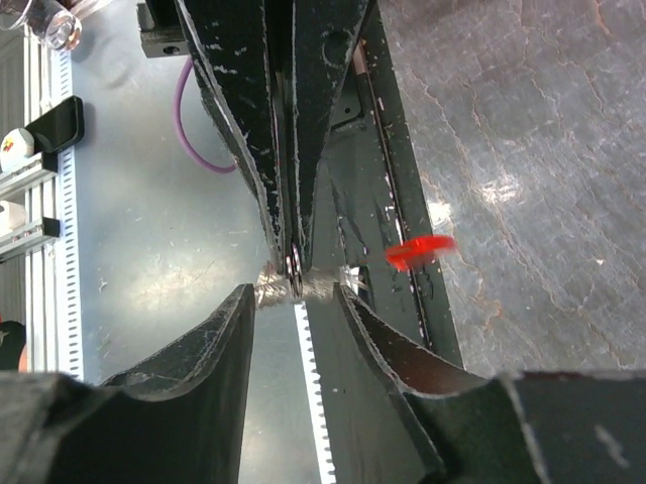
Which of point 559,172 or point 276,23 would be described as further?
point 559,172

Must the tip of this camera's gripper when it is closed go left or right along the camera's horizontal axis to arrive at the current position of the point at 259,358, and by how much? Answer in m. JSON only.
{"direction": "left", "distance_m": 0.059}

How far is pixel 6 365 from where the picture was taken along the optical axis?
0.726 metres

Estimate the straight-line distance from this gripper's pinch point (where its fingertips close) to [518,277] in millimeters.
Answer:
299

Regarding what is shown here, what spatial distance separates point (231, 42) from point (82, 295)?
0.609 m

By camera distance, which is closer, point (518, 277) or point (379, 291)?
point (518, 277)

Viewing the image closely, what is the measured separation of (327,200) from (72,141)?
1.459 ft

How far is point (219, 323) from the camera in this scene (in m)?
0.105

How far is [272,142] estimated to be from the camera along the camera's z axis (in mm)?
122

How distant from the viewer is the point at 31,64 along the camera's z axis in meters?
0.737

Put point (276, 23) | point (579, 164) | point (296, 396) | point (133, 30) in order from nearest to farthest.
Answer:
point (276, 23), point (579, 164), point (296, 396), point (133, 30)

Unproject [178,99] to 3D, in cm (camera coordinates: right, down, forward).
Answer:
(-19.5, -19.2, 57.3)

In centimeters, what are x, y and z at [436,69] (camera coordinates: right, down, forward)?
(11.4, -17.5, 44.5)

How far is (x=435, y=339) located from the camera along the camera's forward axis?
411 mm

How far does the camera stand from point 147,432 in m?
0.048

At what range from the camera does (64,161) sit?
2.166ft

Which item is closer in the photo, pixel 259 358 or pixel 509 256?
pixel 509 256

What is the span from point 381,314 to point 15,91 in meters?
2.546

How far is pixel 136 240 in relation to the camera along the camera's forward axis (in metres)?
0.575

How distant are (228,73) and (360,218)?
0.350 metres

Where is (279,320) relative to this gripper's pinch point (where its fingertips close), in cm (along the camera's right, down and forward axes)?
(-3.7, 6.7, 32.2)

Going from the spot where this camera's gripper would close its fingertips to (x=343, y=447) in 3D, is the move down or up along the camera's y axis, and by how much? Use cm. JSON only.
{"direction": "down", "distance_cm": 18.1}

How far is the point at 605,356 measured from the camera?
0.355 m

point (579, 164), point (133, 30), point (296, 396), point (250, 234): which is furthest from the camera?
point (133, 30)

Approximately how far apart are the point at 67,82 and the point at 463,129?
24.96 inches

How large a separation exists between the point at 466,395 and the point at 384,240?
40.2cm

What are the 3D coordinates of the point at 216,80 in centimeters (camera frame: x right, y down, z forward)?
(-2.7, -4.1, 10.9)
